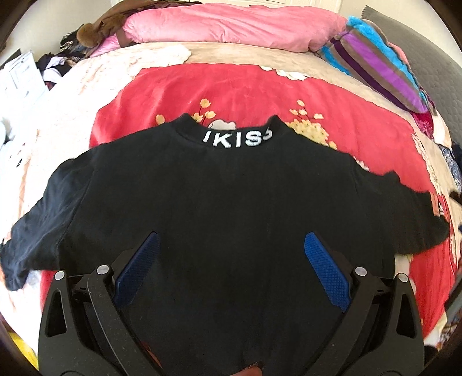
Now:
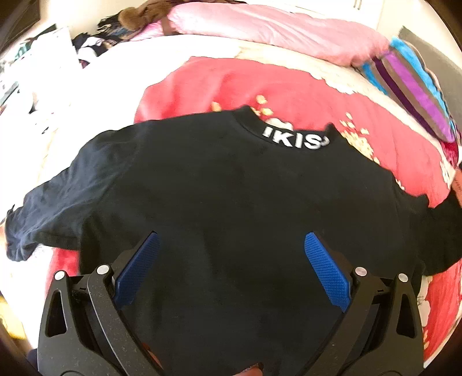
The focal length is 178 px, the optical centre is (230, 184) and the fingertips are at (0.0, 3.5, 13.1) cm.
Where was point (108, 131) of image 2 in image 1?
[68, 160]
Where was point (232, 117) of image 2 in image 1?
[172, 128]
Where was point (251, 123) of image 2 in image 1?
[191, 130]
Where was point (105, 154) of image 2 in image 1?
[68, 181]
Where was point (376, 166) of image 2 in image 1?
[330, 151]
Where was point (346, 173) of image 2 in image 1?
[293, 163]
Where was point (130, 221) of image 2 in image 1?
[94, 238]
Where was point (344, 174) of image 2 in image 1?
[290, 164]
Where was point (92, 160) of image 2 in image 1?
[59, 188]
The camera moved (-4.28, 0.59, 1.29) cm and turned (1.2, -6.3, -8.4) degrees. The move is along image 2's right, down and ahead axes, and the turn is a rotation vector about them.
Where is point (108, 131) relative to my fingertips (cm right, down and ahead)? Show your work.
Match in image 1: (68, 160)
Lens distortion: too large to triangulate
Depth ≈ 18.1 cm
Right of the camera ≈ -15.7 cm
Down from the camera ≈ -6.8 cm
Offset = (right, down, depth) - fingertips = (-15.7, -6.8, 18.1) - (0.0, 3.5, 13.1) = (-15.7, -10.3, 5.0) cm
Is that point where the fingertips would close? no
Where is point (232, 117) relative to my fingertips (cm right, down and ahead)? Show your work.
Match in image 1: (172, 128)
Lens distortion: too large to triangulate
Depth ≈ 21.3 cm
Right of the camera ≈ 0.2 cm
Down from the camera ≈ -8.4 cm
Offset = (right, down, depth) - fingertips = (0.2, -8.4, 21.3) - (0.0, 3.5, 13.1) = (0.2, -11.9, 8.2) cm
Is that point where the fingertips would close? no
